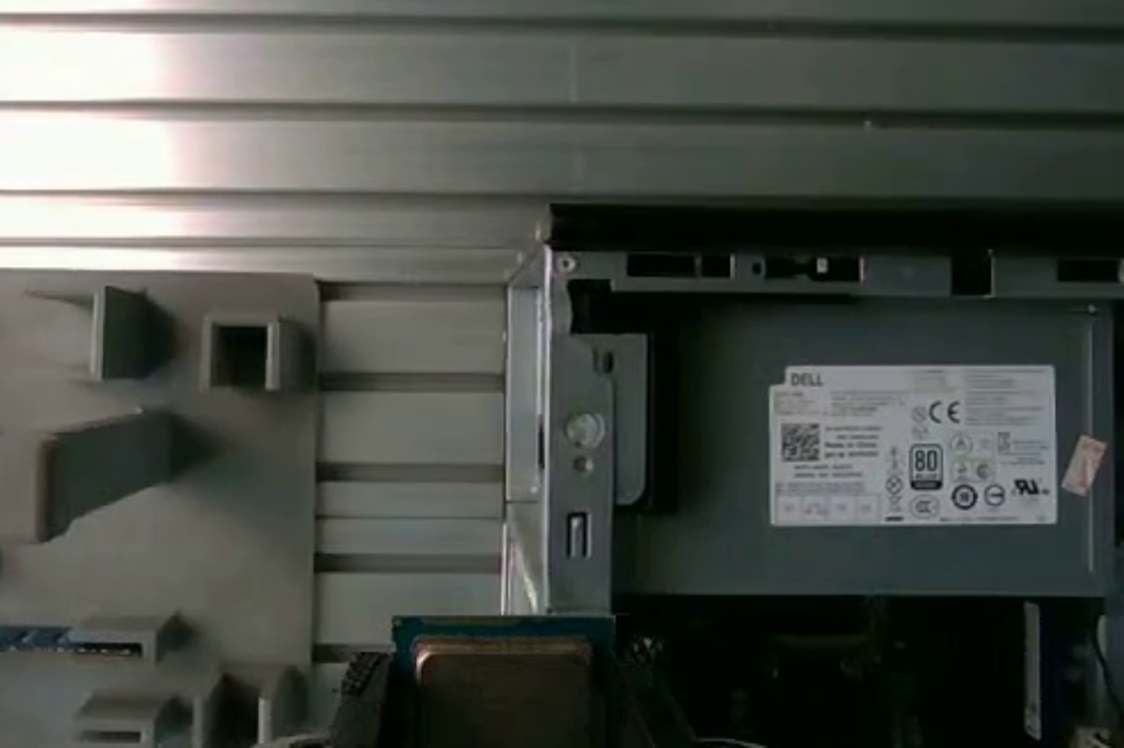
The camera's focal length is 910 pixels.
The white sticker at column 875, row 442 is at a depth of 24 cm.
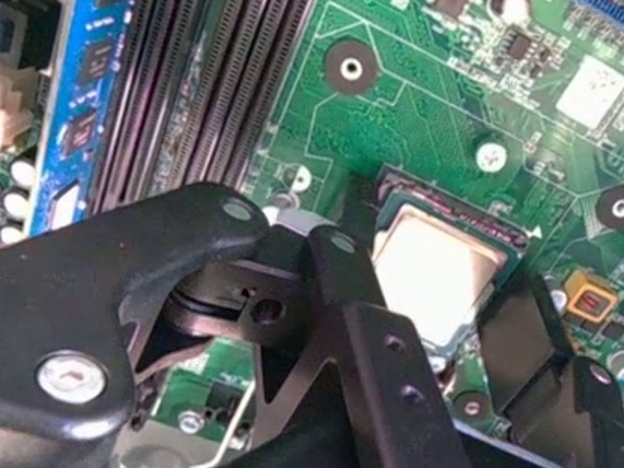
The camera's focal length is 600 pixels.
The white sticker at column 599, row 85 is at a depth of 14 cm.
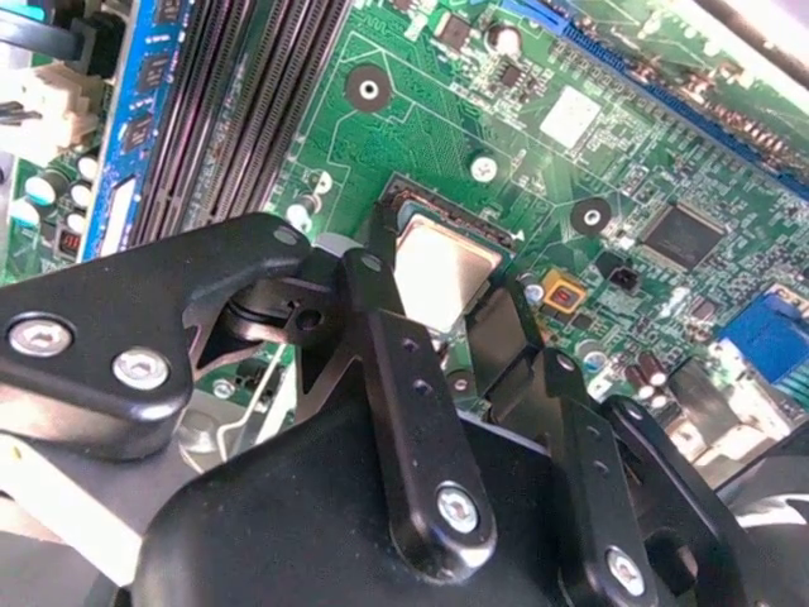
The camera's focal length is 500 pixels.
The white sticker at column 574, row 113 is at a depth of 14 cm.
